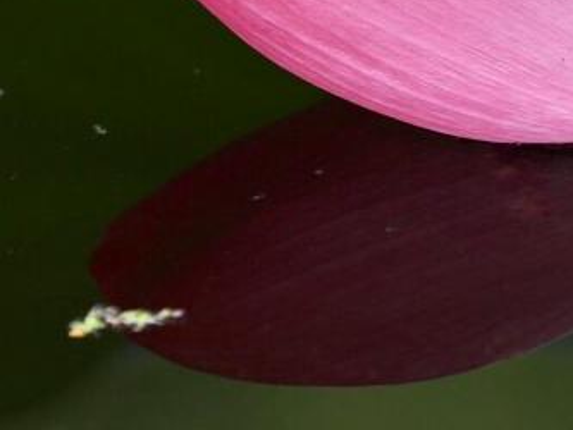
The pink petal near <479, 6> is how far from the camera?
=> 12.1 inches, roughly.
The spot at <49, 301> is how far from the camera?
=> 12.2 inches, roughly.
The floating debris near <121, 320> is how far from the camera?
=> 12.1 inches, roughly.
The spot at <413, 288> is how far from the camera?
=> 12.1 inches, roughly.
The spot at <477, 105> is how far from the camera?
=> 12.6 inches, roughly.
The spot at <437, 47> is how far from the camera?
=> 12.3 inches, roughly.
